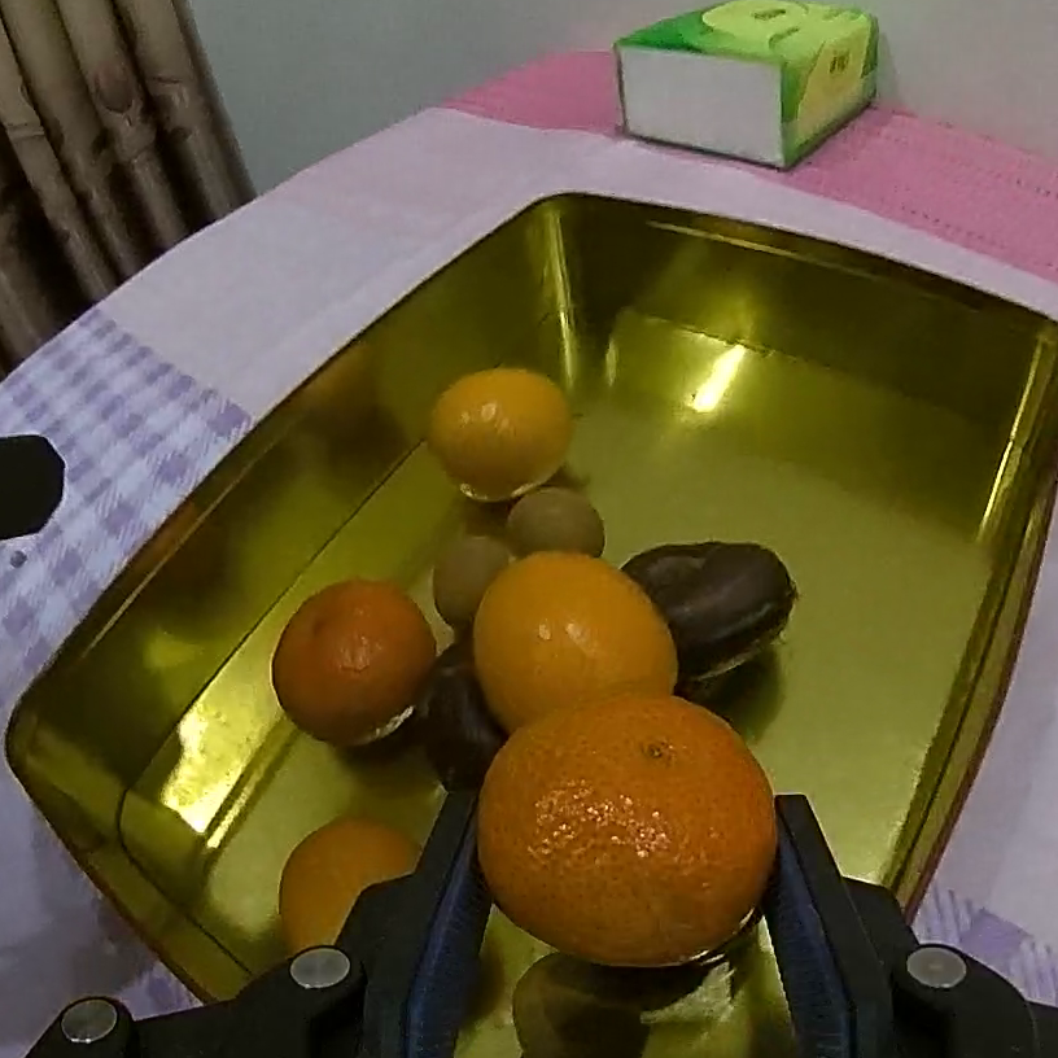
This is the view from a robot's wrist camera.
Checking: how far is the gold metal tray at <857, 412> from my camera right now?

22.7 cm

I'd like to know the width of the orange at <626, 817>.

3.9 cm

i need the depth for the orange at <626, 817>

9.6 cm

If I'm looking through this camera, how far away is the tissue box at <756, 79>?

30.1 cm

